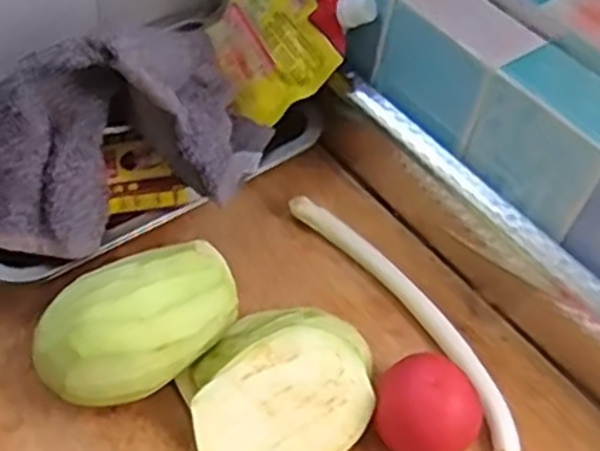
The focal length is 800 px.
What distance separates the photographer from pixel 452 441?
1.695ft

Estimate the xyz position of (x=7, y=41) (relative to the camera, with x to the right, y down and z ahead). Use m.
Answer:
(-0.236, -0.148, 0.632)

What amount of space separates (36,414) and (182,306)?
0.131m

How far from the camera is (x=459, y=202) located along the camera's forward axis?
1.977ft

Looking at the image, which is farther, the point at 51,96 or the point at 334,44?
the point at 334,44

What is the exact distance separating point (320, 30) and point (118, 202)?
21.0 cm

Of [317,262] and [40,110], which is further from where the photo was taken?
[317,262]

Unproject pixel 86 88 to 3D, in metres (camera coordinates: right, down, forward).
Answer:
(-0.143, -0.091, 0.527)

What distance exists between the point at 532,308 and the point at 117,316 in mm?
300

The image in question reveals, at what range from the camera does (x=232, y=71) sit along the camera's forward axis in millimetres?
668

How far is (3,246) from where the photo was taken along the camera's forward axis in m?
0.540

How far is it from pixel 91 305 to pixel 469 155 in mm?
294

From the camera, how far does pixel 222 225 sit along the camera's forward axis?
65.3 cm

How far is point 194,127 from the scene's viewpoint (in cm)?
52.8

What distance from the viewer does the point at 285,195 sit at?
2.179 ft

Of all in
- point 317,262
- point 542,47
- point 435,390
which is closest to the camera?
point 435,390

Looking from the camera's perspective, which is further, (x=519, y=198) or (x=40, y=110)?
(x=519, y=198)

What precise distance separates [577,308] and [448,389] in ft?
0.359

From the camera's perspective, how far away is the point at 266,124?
639 mm

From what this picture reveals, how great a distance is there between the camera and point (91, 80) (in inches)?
20.67

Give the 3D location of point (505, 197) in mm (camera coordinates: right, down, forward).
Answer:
(150, -21, 589)

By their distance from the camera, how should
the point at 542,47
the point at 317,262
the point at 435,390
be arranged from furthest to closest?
the point at 317,262
the point at 542,47
the point at 435,390

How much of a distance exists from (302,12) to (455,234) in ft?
0.712
